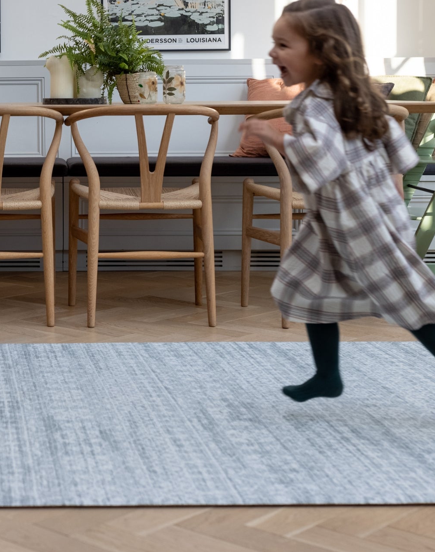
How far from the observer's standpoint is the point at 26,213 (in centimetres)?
349

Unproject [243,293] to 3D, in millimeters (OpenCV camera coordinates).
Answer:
(101, 67, 3629)

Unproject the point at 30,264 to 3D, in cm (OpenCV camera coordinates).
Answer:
(-93, -6, 459)

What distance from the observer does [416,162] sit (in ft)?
6.77

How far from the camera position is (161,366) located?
103 inches

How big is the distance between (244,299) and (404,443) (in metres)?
1.75

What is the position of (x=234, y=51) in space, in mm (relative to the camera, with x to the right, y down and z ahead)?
(96, -1280, 5275)

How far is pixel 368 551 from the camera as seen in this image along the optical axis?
56.9 inches

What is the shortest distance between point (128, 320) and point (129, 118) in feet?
5.82

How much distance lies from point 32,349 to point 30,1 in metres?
2.99

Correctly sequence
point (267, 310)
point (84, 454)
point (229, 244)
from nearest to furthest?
point (84, 454), point (267, 310), point (229, 244)

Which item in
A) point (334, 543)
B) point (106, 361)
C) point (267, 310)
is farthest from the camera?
point (267, 310)

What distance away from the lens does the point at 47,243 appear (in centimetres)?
319

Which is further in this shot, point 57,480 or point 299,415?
point 299,415

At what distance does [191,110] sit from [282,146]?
4.12 ft

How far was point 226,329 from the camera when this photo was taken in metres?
3.21

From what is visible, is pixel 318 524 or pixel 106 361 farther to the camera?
pixel 106 361

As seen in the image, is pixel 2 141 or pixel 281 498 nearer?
pixel 281 498

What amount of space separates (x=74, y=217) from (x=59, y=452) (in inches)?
71.2

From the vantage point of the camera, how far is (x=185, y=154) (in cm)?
490

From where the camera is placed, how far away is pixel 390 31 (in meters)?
5.32

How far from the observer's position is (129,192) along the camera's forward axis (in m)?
3.56

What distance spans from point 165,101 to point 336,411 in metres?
1.89
